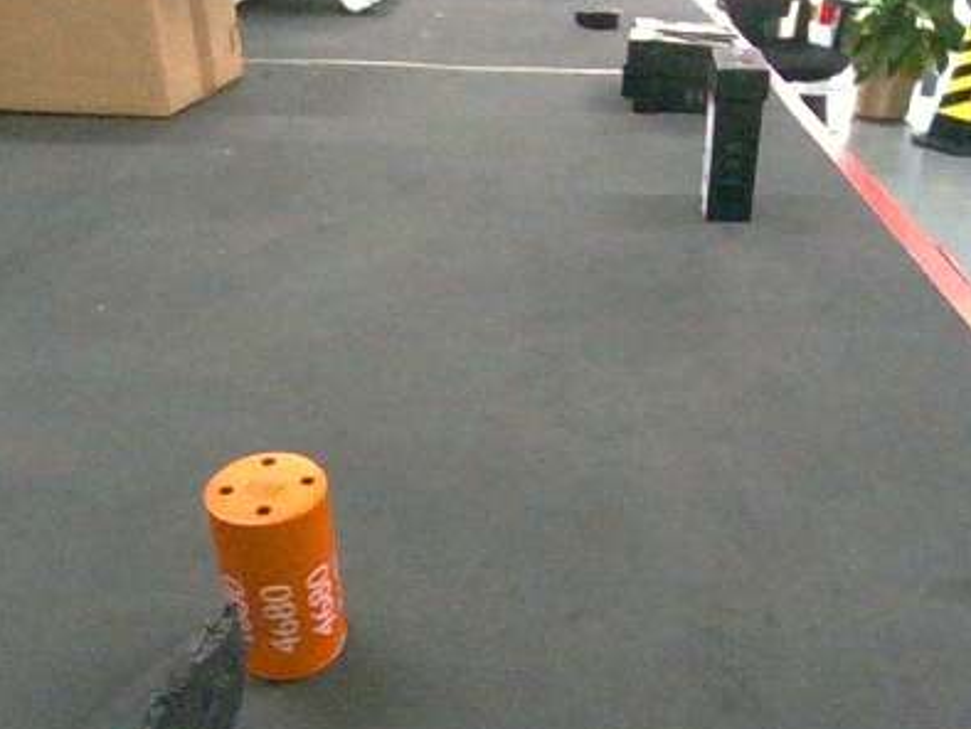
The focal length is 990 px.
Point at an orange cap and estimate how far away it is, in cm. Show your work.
Position in the image: (277, 560)
Edges: (258, 453), (303, 677)
Size in the image = √((303 − 258)² + (677 − 453)²) = 228 px
True size ≈ 9.0 cm
Depth = focal length × true size ÷ size in the image = 990 × 9.0 ÷ 228 = 39.1 cm
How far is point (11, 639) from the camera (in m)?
0.408
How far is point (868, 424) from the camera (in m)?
0.579
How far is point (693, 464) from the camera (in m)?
0.538
